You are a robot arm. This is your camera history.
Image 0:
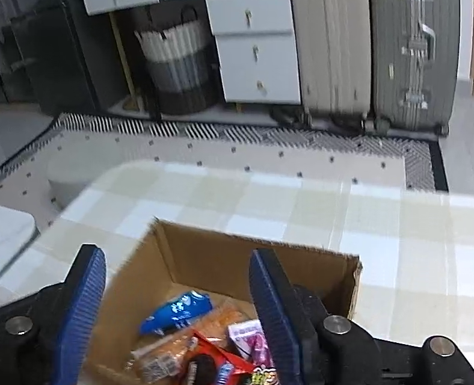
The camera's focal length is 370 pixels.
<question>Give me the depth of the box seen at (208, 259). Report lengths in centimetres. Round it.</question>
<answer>approx. 39 centimeters</answer>
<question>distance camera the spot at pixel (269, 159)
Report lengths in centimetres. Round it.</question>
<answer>approx. 165 centimeters</answer>
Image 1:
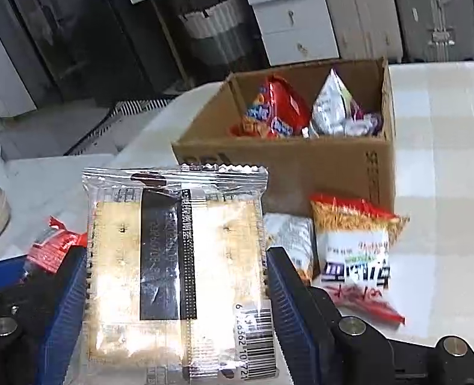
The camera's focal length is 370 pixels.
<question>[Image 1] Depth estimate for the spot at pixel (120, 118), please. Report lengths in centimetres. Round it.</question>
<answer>approx. 243 centimeters</answer>
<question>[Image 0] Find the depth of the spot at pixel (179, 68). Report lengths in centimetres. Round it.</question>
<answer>approx. 192 centimeters</answer>
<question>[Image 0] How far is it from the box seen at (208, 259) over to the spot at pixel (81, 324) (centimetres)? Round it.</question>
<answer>approx. 31 centimeters</answer>
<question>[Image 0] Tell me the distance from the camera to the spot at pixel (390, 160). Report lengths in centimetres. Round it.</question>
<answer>approx. 151 centimeters</answer>
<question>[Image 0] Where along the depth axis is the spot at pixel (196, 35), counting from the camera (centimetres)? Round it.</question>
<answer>approx. 185 centimeters</answer>
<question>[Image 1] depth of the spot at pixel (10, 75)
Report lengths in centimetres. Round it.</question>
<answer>approx. 291 centimeters</answer>
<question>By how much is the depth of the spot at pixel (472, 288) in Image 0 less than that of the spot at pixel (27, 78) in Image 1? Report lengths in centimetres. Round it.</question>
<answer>250 centimeters</answer>
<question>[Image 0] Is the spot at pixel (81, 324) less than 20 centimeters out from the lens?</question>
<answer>yes</answer>
